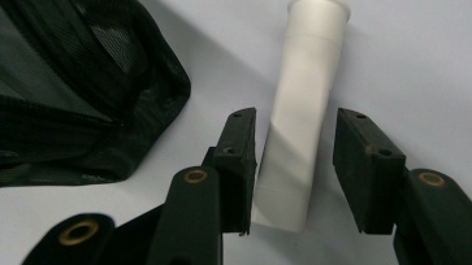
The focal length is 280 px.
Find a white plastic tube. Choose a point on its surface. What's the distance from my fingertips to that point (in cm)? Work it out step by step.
Where the fingertips would meet: pixel (289, 125), depth ≈ 11.2 cm
White plastic tube: pixel (319, 11), depth ≈ 10.8 cm
Ahead = object depth − fingertip depth = 10.8 − 11.2 = -0.4 cm
Right of the fingertips ≈ 1.1 cm
Down from the fingertips ≈ -4.4 cm
Distance = √(ahead² + right² + down²) = √((-0.4)² + 1.1² + (-4.4)²) = 4.6 cm
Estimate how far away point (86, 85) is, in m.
0.08
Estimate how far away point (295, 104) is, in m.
0.09
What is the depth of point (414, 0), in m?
0.13
